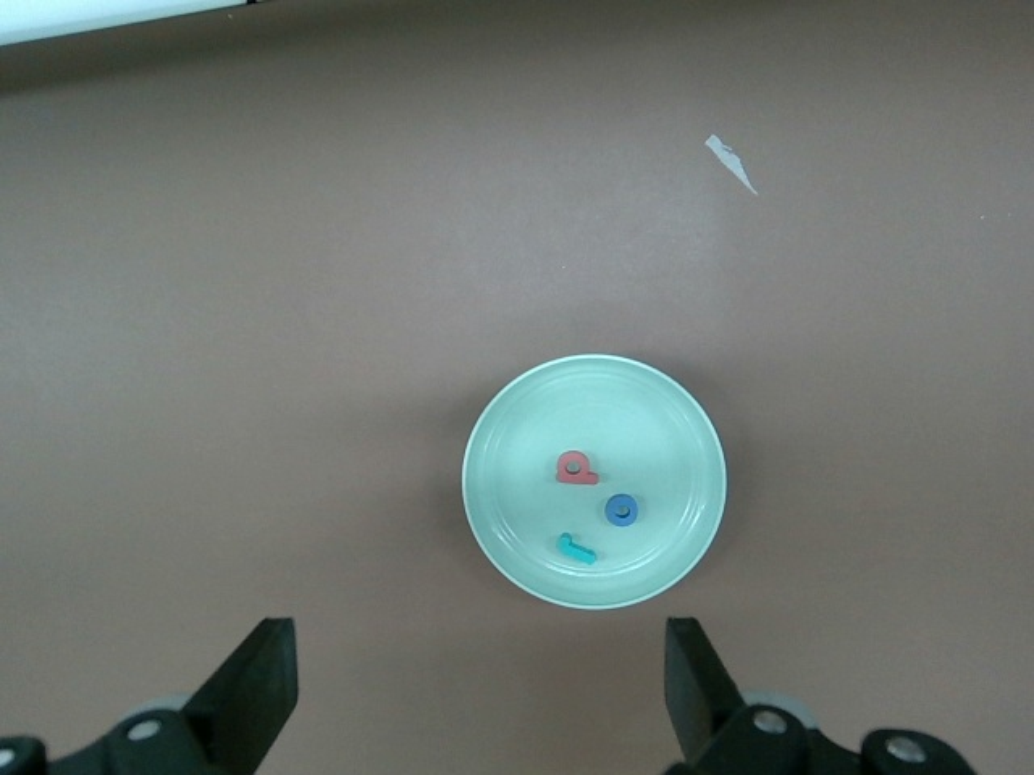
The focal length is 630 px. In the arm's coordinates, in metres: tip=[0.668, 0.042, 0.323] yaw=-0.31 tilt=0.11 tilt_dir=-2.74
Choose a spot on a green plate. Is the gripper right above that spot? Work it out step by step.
Green plate: at (533, 423)
Spot straight below the gripper: (545, 406)
Offset right in the image: about -0.008 m
Offset up in the image: about -0.013 m
Image right, in the arm's axes = (cos(yaw), sin(yaw)) = (cos(-0.31), sin(-0.31)) = (0.952, -0.305)
Image up, in the arm's axes = (-sin(yaw), cos(yaw)) = (0.305, 0.952)
Move = offset right * image right + offset up * image up = -0.008 * (0.952, -0.305) + (-0.013) * (0.305, 0.952) = (-0.012, -0.010) m
Goal = tip + move = (0.668, 0.042) + (-0.012, -0.010) = (0.656, 0.032) m
Distance to move = sqrt((-0.012)^2 + (-0.010)^2) = 0.016 m
Lined up (within 0.02 m)? 0.016 < 0.02, so yes
